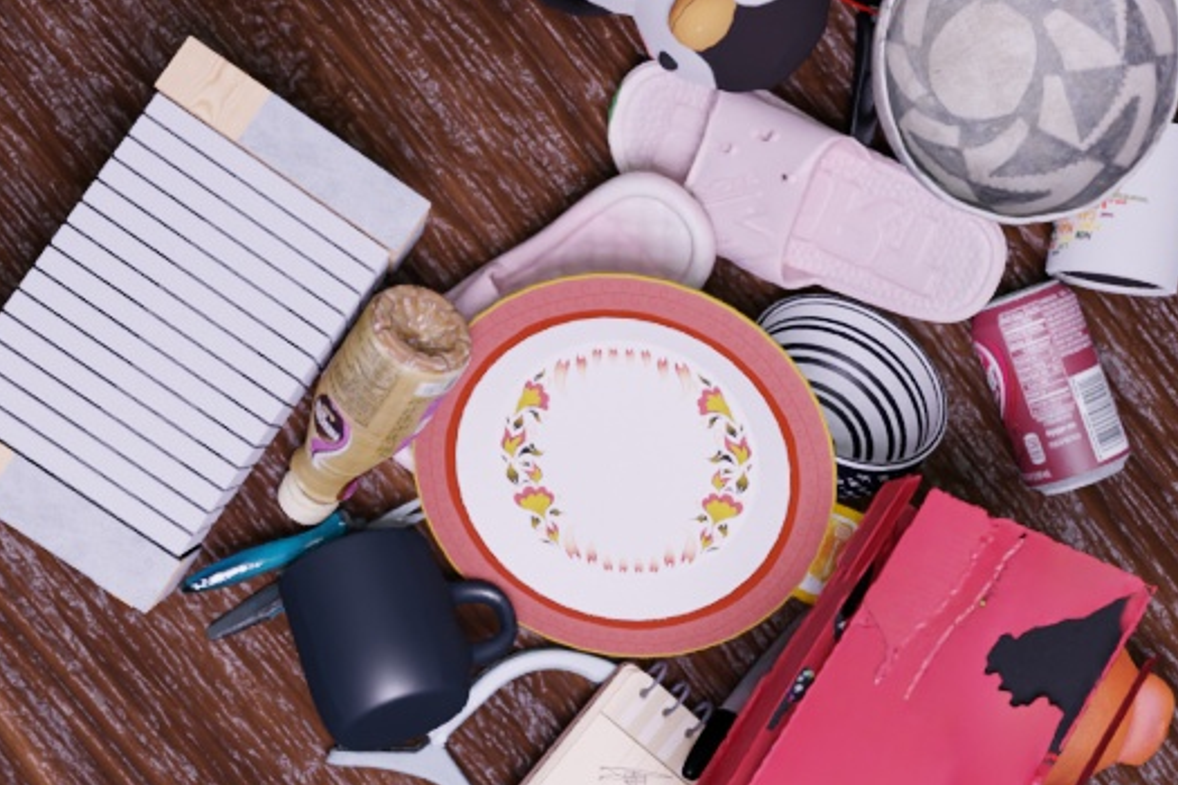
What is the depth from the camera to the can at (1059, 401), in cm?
118.1
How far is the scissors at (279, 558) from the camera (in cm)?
113.0
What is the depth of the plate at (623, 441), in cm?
111.0
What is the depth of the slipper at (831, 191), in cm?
114.1
